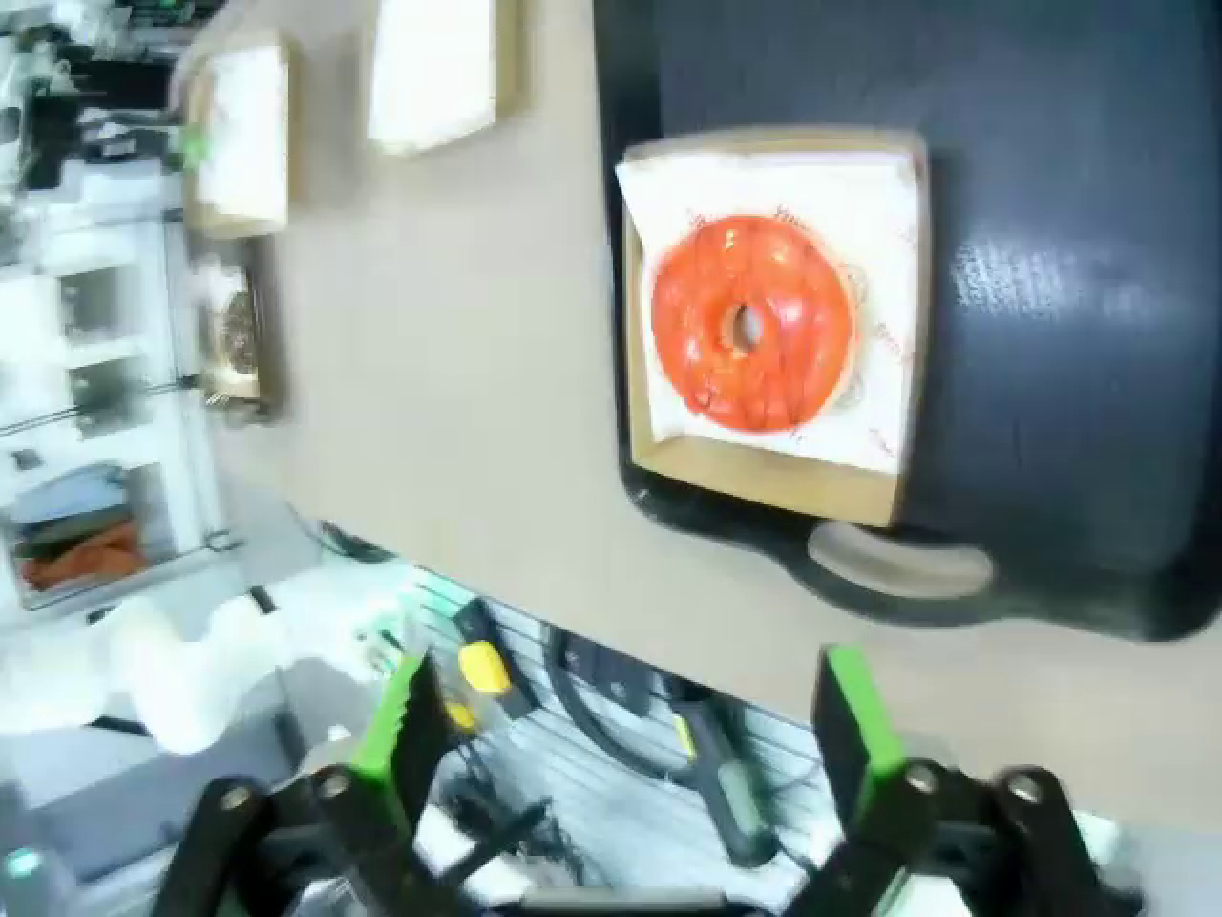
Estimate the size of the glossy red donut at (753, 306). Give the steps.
Physical size ≈ 8.7 cm
Edge pixels: (753, 216), (753, 430)
Size in pixels = 430 - 216 = 214 px
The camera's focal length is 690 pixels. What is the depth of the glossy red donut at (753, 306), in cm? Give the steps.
Distance = focal length · physical size / size in pixels = 690 · 8.7 / 214 = 28.1 cm
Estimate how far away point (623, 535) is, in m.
0.397
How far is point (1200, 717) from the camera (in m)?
0.206
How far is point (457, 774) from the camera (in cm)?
89.7
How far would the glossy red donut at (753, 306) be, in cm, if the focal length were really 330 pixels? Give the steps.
Distance = focal length · physical size / size in pixels = 330 · 8.7 / 214 = 13.4 cm
